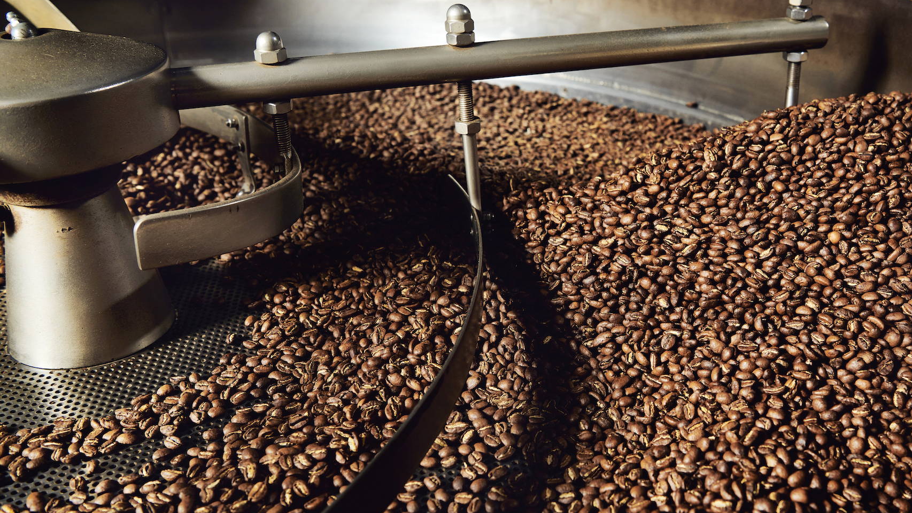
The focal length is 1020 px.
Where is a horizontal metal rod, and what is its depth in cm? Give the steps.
Pixel: (484, 58)
Edge pixels: (176, 89), (827, 27)
Apparent size = √((827 - 176)² + (89 - 27)²) = 654 px
Physical size ≈ 35.3 cm
Depth = focal length · physical size / apparent size = 1020 · 35.3 / 654 = 55.1 cm
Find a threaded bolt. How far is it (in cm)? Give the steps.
Pixel: (281, 131)
Edge pixels: (277, 100), (286, 171)
Apparent size = √((286 - 277)² + (171 - 100)²) = 72 px
Physical size ≈ 3.9 cm
Depth = focal length · physical size / apparent size = 1020 · 3.9 / 72 = 55.2 cm
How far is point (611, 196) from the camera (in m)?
0.563
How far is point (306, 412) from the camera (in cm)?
49.4
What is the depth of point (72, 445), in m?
0.482
